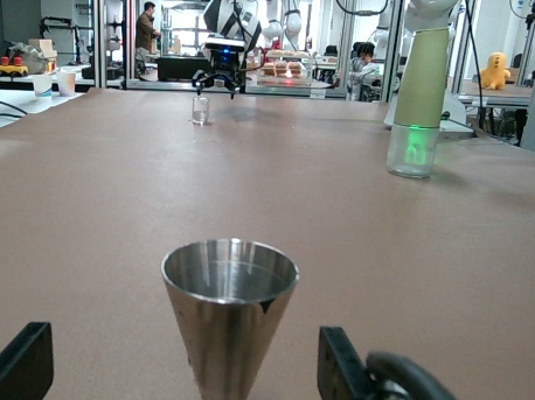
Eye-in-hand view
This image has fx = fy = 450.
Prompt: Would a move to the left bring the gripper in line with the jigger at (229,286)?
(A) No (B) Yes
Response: A

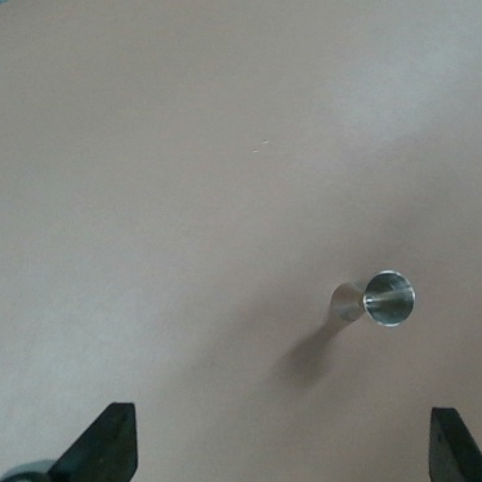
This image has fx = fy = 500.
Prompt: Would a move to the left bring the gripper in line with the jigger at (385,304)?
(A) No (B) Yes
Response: A

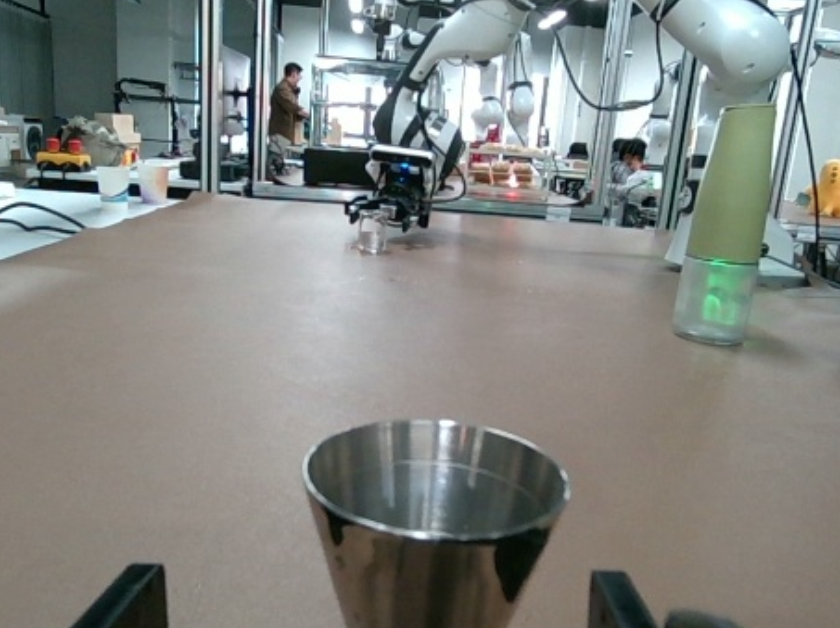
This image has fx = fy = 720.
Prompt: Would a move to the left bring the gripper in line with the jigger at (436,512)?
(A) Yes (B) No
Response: B

